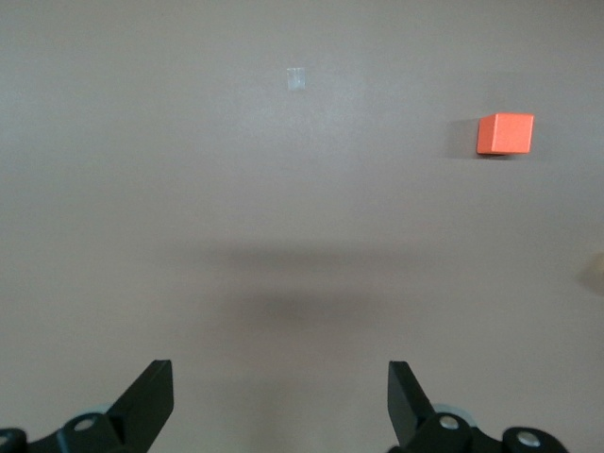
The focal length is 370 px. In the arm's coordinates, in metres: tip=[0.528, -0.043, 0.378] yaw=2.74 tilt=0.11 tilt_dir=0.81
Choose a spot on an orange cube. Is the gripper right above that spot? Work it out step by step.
Orange cube: at (506, 132)
Going straight down, the gripper lands at: (308, 222)
Gap right in the picture ≈ 0.258 m
Gap up in the picture ≈ 0.121 m
Picture right, in the arm's axes = (cos(yaw), sin(yaw)) = (cos(2.74), sin(2.74)) = (-0.920, 0.391)
Picture up, in the arm's axes = (-sin(yaw), cos(yaw)) = (-0.391, -0.920)
Move = gap right × picture right + gap up × picture up = 0.258 × (-0.920, 0.391) + 0.121 × (-0.391, -0.920) = (-0.285, -0.010) m
Target = tip + move = (0.528, -0.043) + (-0.285, -0.010) = (0.243, -0.053) m
Length of the move = √((-0.285)² + (-0.010)²) = 0.285 m
Lined up (within 0.02 m)? 0.285 ≥ 0.02, so no
